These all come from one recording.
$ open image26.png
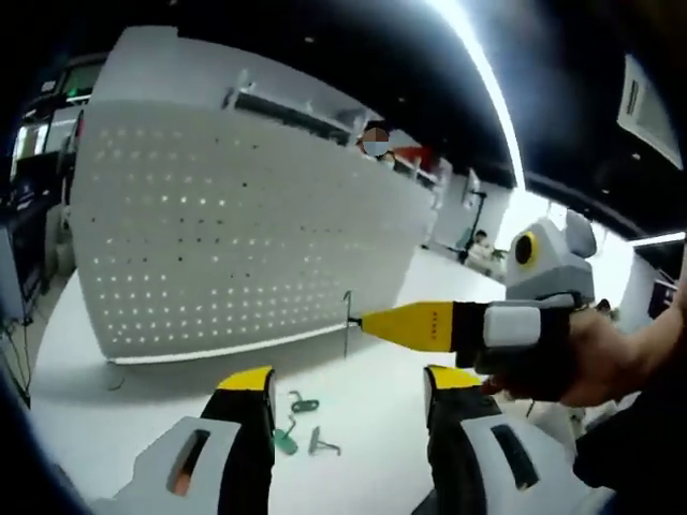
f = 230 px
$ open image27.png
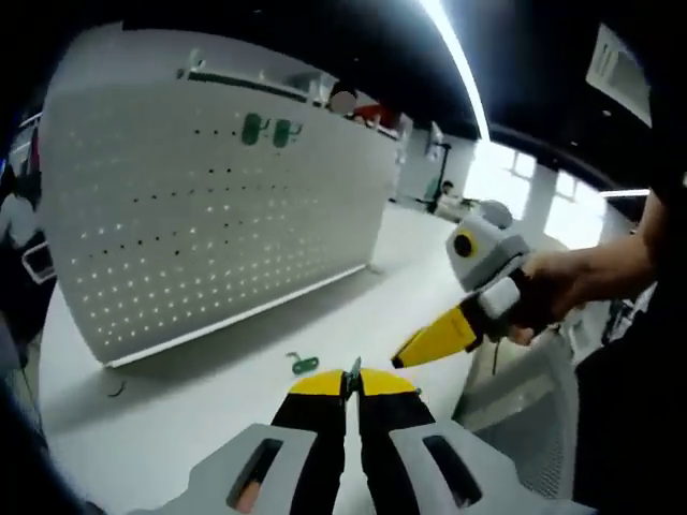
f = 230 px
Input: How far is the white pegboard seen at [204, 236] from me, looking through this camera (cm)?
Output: Approximately 26.5 cm.
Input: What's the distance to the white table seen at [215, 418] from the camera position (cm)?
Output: Approximately 19.8 cm.
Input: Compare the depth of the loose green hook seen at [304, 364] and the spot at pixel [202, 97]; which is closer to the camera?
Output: The spot at pixel [202, 97].
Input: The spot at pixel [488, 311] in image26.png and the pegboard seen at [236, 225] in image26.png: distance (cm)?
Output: Approximately 29.3 cm.
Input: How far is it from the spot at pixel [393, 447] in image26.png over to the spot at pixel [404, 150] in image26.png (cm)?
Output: Approximately 437.1 cm.
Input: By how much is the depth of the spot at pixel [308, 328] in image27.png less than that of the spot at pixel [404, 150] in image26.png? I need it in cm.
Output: 339.7 cm.
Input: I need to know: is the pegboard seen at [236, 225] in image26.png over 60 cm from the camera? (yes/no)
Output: No.
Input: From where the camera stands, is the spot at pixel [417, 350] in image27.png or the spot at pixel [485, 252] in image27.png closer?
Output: The spot at pixel [417, 350] in image27.png.
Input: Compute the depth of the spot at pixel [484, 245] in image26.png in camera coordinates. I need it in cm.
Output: Approximately 407.2 cm.
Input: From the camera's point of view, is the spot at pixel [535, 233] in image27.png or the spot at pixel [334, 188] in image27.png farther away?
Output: The spot at pixel [535, 233] in image27.png.
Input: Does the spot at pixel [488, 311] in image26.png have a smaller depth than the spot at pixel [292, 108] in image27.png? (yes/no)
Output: Yes.
